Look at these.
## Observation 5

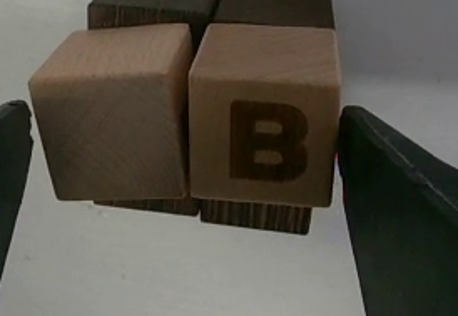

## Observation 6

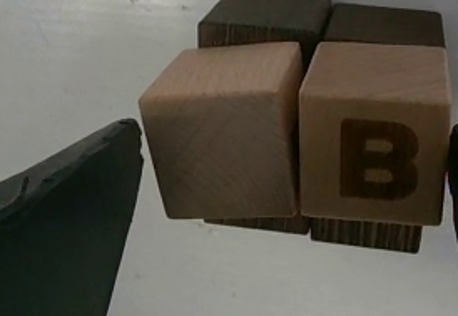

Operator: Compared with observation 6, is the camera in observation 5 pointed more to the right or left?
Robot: right
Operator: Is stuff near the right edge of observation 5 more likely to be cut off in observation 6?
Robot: yes
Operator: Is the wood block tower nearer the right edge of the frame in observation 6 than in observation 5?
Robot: yes
